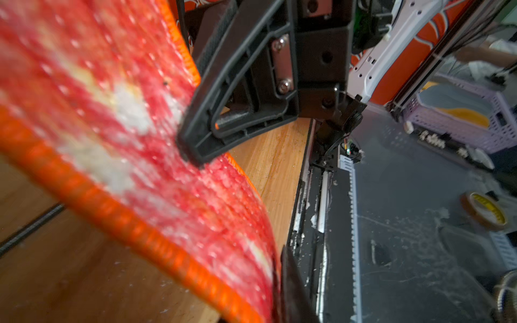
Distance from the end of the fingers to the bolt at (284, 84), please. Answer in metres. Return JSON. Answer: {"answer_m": 0.088}
